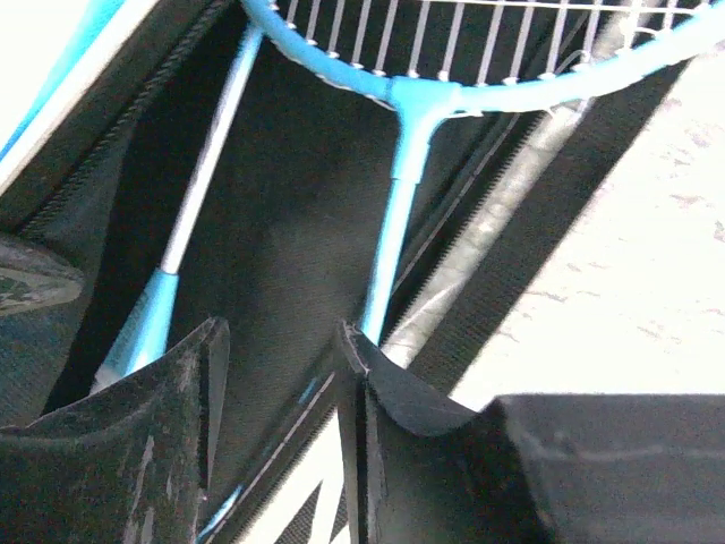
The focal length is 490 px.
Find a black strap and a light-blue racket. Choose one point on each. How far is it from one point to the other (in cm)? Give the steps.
Black strap: pixel (621, 112), depth ≈ 16.7 cm
Light-blue racket: pixel (383, 48), depth ≈ 18.3 cm
Offset in the image plane ≈ 8.4 cm
Depth offset = 18.3 - 16.7 = 1.6 cm
Total distance = sqrt(offset in the image plane^2 + depth offset^2) = sqrt(8.4^2 + 1.6^2) = 8.6 cm
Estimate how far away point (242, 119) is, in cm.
20.9
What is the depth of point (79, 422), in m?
0.07
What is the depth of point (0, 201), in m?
0.09
